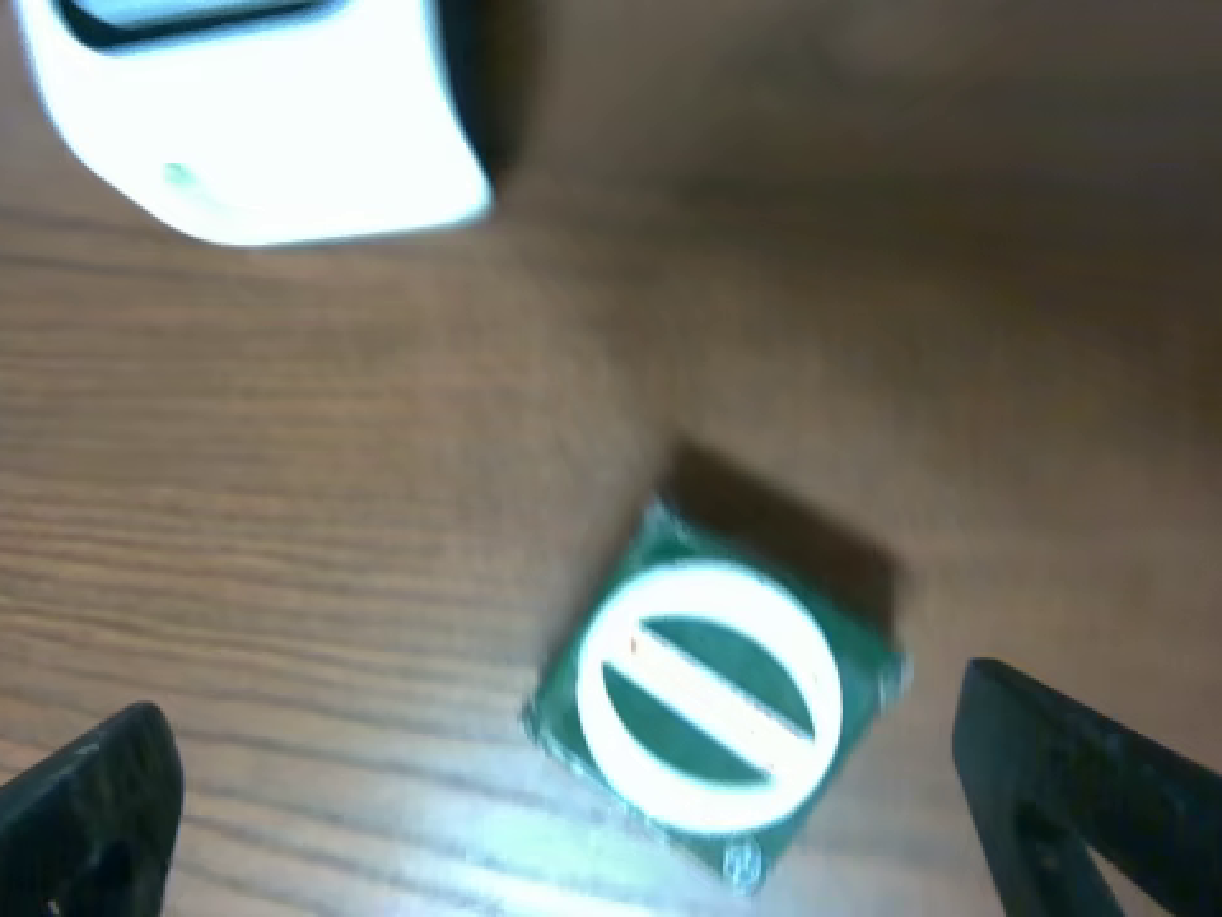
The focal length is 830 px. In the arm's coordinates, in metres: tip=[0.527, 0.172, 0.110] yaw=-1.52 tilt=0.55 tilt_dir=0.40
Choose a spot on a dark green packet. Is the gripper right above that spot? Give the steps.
Dark green packet: pixel (726, 676)
Going straight down, the gripper lands at: (625, 649)
Gap right in the image ≈ 0.022 m
Gap up in the image ≈ -0.005 m
Image right, in the arm's axes = (cos(yaw), sin(yaw)) = (cos(-1.52), sin(-1.52)) = (0.051, -0.999)
Image up, in the arm's axes = (-sin(yaw), cos(yaw)) = (0.999, 0.051)
Move = gap right × image right + gap up × image up = 0.022 × (0.051, -0.999) + (-0.005) × (0.999, 0.051) = (-0.004, -0.022) m
New position = tip + move = (0.527, 0.172) + (-0.004, -0.022) = (0.523, 0.150) m
Length of the move = √((-0.004)² + (-0.022)²) = 0.022 m
Lined up (within 0.02 m)? 0.022 ≥ 0.02, so no
